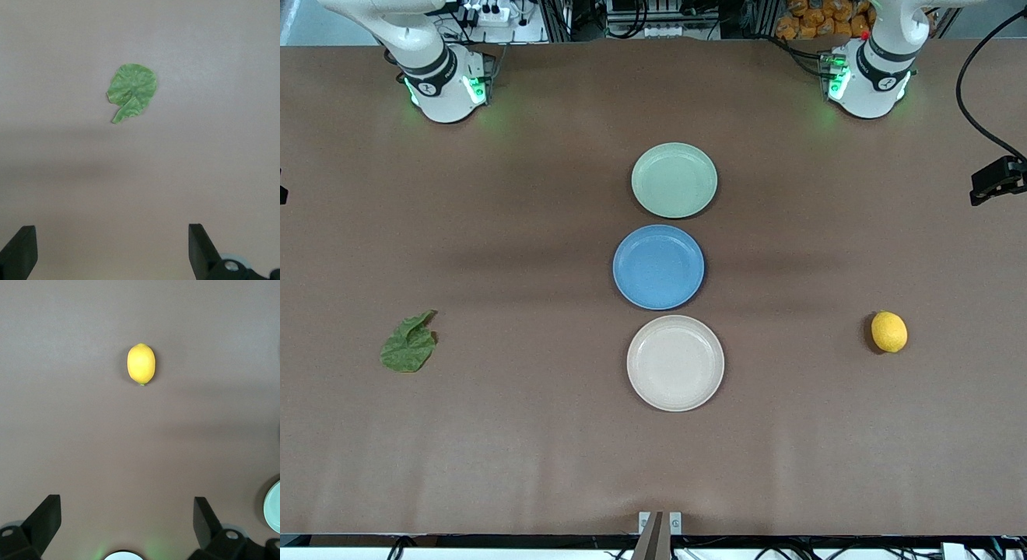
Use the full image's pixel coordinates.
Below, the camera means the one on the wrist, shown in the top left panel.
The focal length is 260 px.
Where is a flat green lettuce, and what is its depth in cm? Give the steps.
Location: (132, 93)
Edge pixels: (114, 123), (143, 65)
Apparent size = √((143 - 114)² + (123 - 65)²) = 65 px
Actual size ≈ 14.8 cm
Distance from the camera = focal length × actual size / apparent size = 260 × 14.8 / 65 = 59.2 cm
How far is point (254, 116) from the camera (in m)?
0.606
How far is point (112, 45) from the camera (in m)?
0.586
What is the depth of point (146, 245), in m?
0.663
